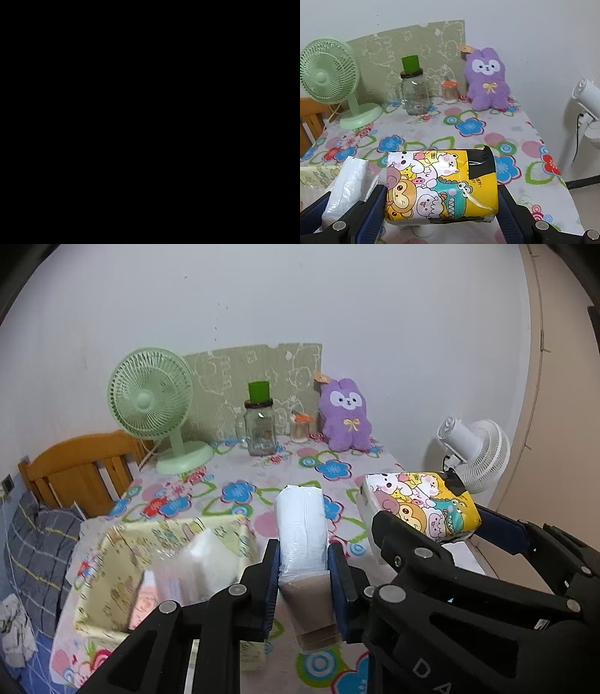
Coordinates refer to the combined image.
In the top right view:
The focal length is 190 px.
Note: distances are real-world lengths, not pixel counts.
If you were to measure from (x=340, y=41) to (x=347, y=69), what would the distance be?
87mm

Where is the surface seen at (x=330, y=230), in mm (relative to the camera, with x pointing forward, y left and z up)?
(60, 53, -47)

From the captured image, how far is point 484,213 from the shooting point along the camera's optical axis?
0.10m

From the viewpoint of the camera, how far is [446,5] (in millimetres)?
565

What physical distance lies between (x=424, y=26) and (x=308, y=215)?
0.65 metres

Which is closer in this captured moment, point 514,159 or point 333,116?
point 514,159

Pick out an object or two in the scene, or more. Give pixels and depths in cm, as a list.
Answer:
- flower-patterned tablecloth (472, 125): 52.3 cm
- yellow cartoon-printed tissue pack (438, 186): 10.8 cm

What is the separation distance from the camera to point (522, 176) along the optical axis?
1.127 feet

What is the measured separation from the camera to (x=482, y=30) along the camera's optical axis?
0.61 m

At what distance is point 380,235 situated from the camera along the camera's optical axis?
0.26 metres

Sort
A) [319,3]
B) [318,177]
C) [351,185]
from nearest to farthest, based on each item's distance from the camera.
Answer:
[351,185], [318,177], [319,3]

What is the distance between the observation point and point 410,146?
46.8 cm

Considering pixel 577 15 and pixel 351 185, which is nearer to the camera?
pixel 351 185

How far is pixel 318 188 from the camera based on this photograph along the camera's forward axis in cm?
28.9

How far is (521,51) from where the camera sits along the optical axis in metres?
0.64

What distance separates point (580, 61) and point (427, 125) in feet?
2.27

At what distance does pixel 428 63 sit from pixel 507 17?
0.34 m

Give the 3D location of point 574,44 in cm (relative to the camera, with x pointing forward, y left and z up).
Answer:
(60.7, -51.4, 33.4)
